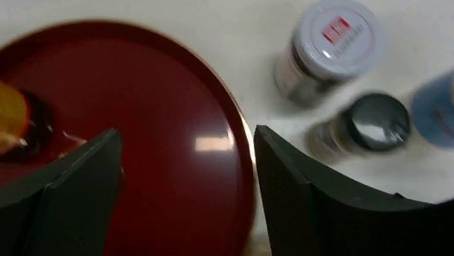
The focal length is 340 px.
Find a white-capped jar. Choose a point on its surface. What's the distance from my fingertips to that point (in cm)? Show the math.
Where the fingertips would meet: at (186, 135), depth ≈ 14.9 cm
White-capped jar: at (336, 44), depth ≈ 23.9 cm
Ahead = object depth - fingertip depth = 23.9 - 14.9 = 9.0 cm
Right of the fingertips ≈ 10.2 cm
Down from the fingertips ≈ -5.2 cm
Distance = sqrt(ahead^2 + right^2 + down^2) = sqrt(9.0^2 + 10.2^2 + (-5.2)^2) = 14.6 cm
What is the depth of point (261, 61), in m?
0.337
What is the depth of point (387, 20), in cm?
34.6
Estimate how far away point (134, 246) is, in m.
0.289
